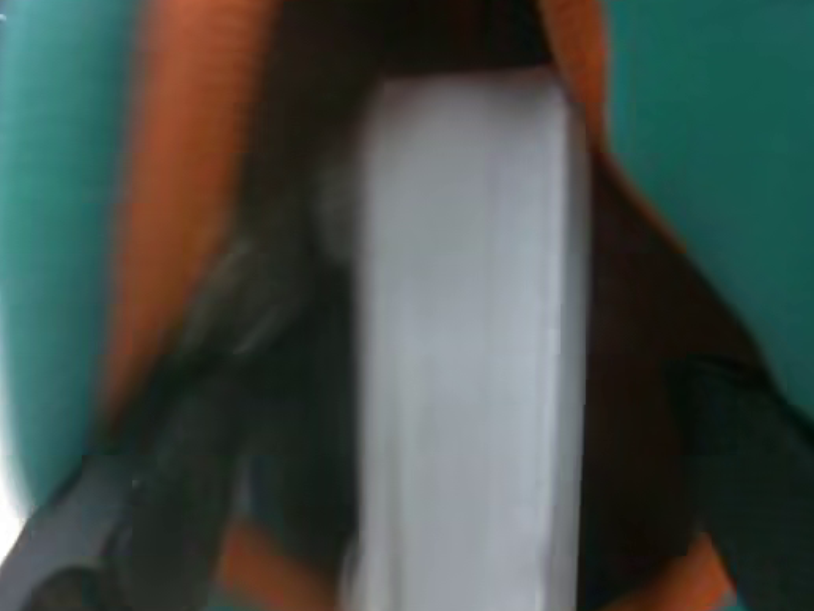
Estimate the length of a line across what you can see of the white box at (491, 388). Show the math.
Real size ≈ 3.0 cm
Endpoints: (360, 387), (583, 389)
Size in the image = sqrt((583 - 360)^2 + (389 - 387)^2) = 223 px
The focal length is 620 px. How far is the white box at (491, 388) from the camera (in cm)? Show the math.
Distance = focal length * real size / size in the image = 620 * 3.0 / 223 = 8.3 cm
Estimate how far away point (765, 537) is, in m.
0.07
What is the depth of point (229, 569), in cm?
9.2
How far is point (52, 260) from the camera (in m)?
0.06
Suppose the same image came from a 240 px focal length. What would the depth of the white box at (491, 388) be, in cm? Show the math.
Distance = focal length * real size / size in the image = 240 * 3.0 / 223 = 3.2 cm
